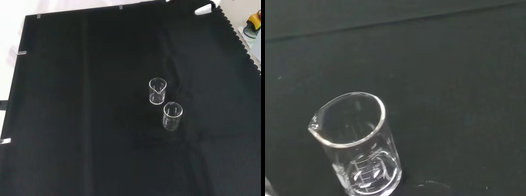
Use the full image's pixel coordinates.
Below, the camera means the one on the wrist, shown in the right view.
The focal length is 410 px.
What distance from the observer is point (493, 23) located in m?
0.60

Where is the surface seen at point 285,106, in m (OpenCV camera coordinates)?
(-0.146, 0.011, 0.565)

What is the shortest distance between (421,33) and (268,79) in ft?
0.76

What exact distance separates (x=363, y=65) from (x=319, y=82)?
65 mm

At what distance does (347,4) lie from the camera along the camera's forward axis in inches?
28.44

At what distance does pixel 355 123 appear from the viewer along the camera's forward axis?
42.5 centimetres

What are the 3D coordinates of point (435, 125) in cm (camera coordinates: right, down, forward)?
(4.7, 3.2, 48.6)

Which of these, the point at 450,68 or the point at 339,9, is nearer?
the point at 450,68

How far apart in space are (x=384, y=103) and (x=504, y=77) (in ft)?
0.51

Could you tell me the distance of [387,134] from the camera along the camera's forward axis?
396 mm

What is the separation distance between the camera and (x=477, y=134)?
0.46 m

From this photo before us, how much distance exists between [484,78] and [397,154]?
0.17 m

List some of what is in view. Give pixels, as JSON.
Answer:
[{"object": "whole beaker", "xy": [359, 148]}]

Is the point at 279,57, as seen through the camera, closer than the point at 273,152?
No

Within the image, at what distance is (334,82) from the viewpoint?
0.58 meters

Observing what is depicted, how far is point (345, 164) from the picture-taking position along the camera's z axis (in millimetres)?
386

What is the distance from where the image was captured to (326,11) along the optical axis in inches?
28.31

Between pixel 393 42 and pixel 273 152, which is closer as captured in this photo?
pixel 273 152
